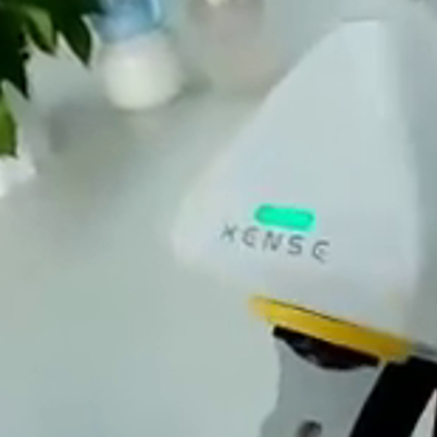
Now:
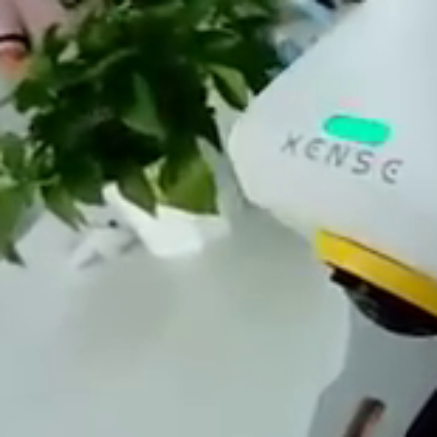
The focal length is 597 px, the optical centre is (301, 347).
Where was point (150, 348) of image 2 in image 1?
out of view
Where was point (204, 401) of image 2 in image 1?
out of view
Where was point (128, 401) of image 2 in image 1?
out of view
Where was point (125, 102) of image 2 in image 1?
out of view
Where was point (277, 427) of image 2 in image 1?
[49, 360]
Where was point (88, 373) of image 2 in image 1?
out of view
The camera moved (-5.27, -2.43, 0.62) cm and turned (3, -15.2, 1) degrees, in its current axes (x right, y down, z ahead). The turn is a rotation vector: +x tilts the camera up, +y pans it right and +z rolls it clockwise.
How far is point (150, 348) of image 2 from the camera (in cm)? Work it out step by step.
Same point in image 1: out of view, so can't triangulate
Estimated depth ≈ 57.4 cm
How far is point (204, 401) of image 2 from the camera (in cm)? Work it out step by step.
Same point in image 1: out of view, so can't triangulate
Estimated depth ≈ 48.6 cm
